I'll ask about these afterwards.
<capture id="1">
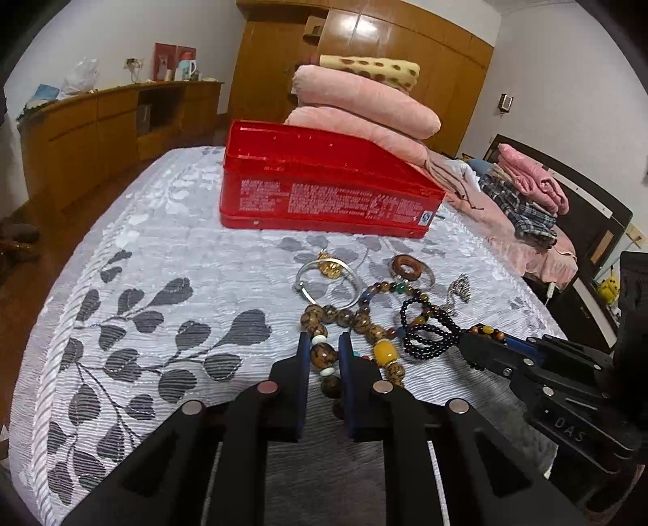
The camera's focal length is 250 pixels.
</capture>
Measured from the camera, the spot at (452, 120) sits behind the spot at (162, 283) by 250 centimeters.
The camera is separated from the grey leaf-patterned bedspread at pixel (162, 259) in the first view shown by 16 centimeters.
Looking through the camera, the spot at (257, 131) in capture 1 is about 34 centimeters away.
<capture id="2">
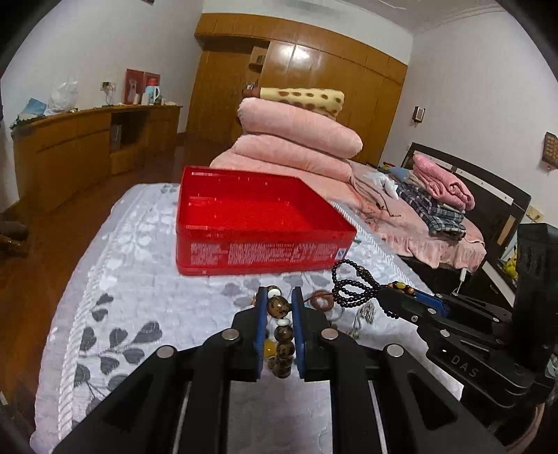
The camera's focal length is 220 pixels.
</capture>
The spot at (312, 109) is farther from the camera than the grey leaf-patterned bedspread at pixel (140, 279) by 74 centimeters.
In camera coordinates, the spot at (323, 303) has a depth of 25 centimeters.
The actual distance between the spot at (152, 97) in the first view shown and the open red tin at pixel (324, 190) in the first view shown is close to 214 centimeters.
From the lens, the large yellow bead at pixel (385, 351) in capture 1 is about 14 centimeters away.
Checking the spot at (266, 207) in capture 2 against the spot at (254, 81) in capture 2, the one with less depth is the spot at (266, 207) in capture 2.
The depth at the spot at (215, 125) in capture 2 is 340 centimeters.
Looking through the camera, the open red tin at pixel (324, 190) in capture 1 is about 21 centimeters away.
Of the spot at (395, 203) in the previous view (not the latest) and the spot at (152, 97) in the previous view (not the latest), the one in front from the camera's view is the spot at (395, 203) in the previous view (not the latest).
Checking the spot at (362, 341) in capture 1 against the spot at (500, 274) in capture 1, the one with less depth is the spot at (362, 341) in capture 1.
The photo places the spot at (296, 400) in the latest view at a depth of 14 centimeters.
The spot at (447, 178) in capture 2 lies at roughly 87 centimeters from the camera.
